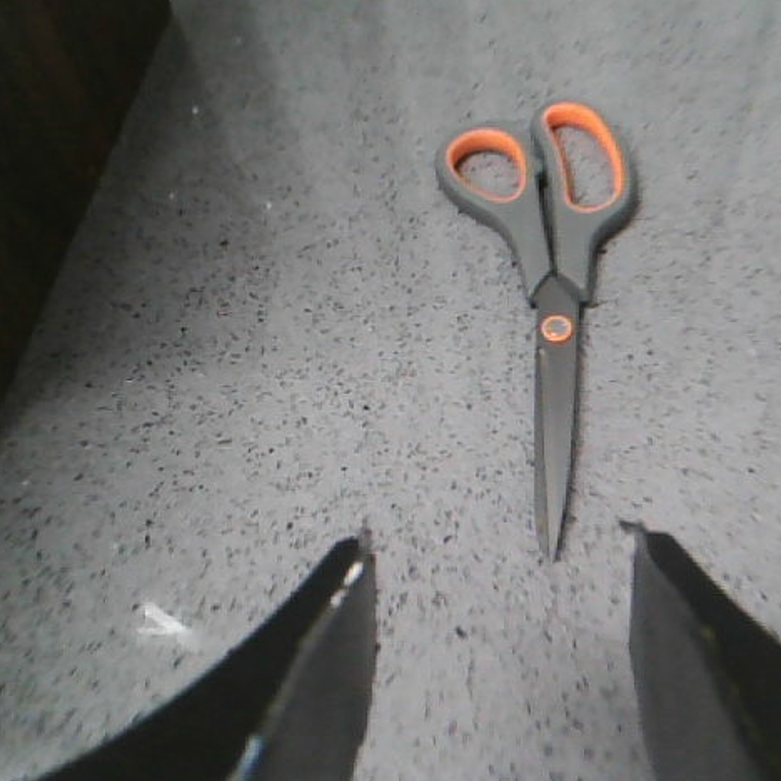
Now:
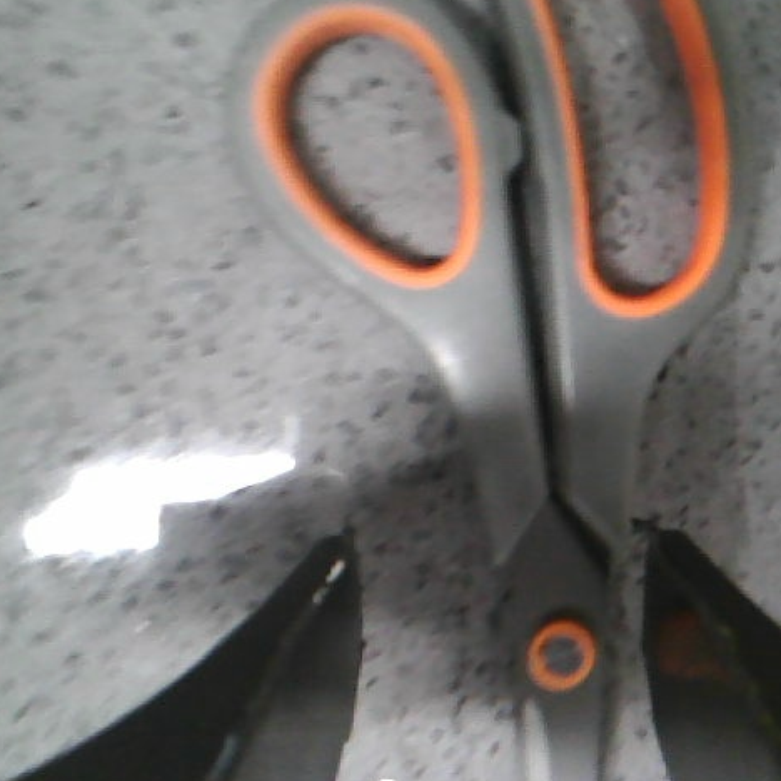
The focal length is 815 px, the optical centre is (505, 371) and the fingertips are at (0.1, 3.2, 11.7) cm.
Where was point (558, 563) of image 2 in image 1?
[556, 295]
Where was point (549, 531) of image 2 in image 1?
[552, 283]
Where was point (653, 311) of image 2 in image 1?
[594, 210]
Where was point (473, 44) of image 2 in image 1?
[525, 143]
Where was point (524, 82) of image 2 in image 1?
[544, 150]
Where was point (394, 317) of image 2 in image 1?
[490, 215]
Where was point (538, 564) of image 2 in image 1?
[546, 295]
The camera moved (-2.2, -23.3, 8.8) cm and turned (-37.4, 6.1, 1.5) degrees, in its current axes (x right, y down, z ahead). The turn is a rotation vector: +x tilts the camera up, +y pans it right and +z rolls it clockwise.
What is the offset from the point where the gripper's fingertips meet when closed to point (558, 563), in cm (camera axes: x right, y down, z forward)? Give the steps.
Match in image 1: (556, 295)
Lens distortion: small
With the camera's turn undone = (556, 295) rotated by (37.4, -6.1, -1.5) degrees = (456, -382)
Parallax in y = -382 - 563 = -945 px
Pixels from centre = -382 - 371 = -753 px
Depth = (focal length * move down - pixels from centre * move ahead) / parallax = (815 * (-23.3) - (-753) * 8.8) / (-945) = (-18989.5 - (-6626.4)) / (-945) = -12363.1 / (-945) = 13.1 cm
Right of the camera = (x - centre x) * depth / focal length = (558 - 505) * 13.1 / 815 = 0.9 cm
Down from the camera = (y - centre y) * depth / focal length = (563 - 371) * 13.1 / 815 = 3.1 cm
Offset = (right, down, depth) - fingertips = (0.9, 3.1, 13.1) - (0.1, 3.2, 11.7) = (0.8, -0.1, 1.4) cm
Between the fingers? maybe
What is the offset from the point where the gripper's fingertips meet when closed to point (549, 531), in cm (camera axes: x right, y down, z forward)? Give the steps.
Match in image 1: (552, 283)
Lens distortion: small
With the camera's turn undone = (552, 283) rotated by (37.4, -6.1, -1.5) degrees = (450, -405)
Parallax in y = -405 - 531 = -936 px
Pixels from centre = -405 - 371 = -776 px
Depth = (focal length * move down - pixels from centre * move ahead) / parallax = (815 * (-23.3) - (-776) * 8.8) / (-936) = (-18989.5 - (-6828.8)) / (-936) = -12160.7 / (-936) = 13.0 cm
Right of the camera = (x - centre x) * depth / focal length = (549 - 505) * 13.0 / 815 = 0.7 cm
Down from the camera = (y - centre y) * depth / focal length = (531 - 371) * 13.0 / 815 = 2.6 cm
Offset = (right, down, depth) - fingertips = (0.7, 2.6, 13.0) - (0.1, 3.2, 11.7) = (0.6, -0.6, 1.3) cm
Between the fingers? maybe
